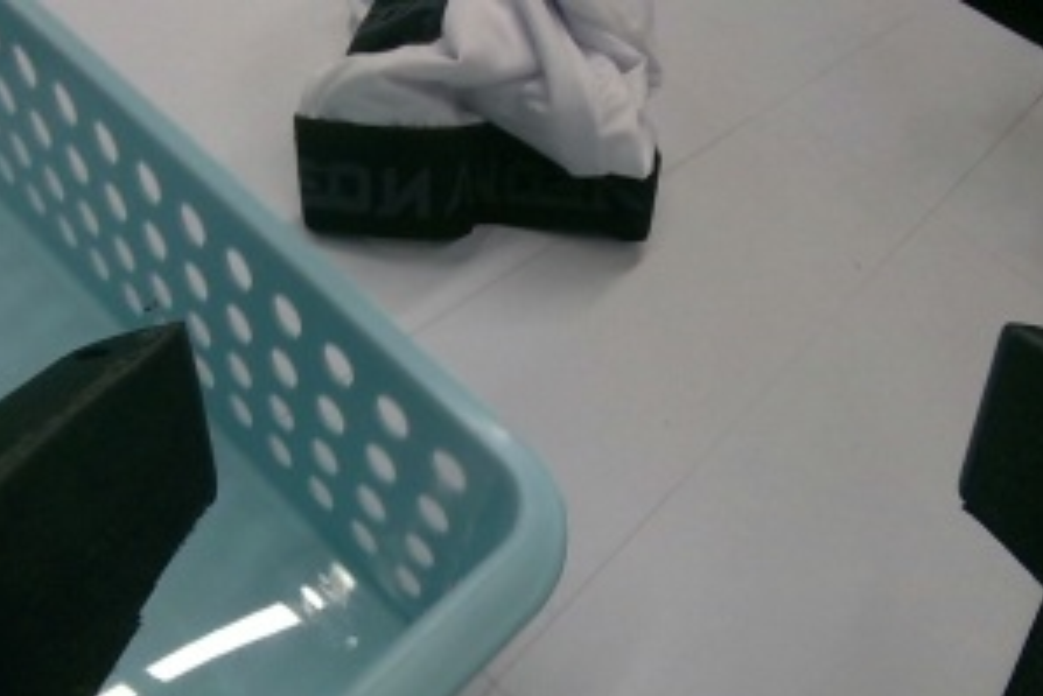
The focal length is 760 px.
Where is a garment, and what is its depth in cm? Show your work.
Location: (474, 120)
Endpoints: (299, 118), (649, 118)
Size in pixels = 649 − 299 = 350 px
Real size ≈ 11.0 cm
Depth = focal length × real size / size in pixels = 760 × 11.0 / 350 = 23.9 cm
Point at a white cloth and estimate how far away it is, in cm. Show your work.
Location: (540, 64)
Endpoints: (306, 89), (652, 89)
Size in pixels = 652 − 306 = 346 px
Real size ≈ 11.1 cm
Depth = focal length × real size / size in pixels = 760 × 11.1 / 346 = 24.4 cm
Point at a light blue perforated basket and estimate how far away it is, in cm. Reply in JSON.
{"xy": [5, 187], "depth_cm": 21.7}
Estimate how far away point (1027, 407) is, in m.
0.079
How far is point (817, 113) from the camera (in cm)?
37.9
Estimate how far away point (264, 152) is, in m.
0.272
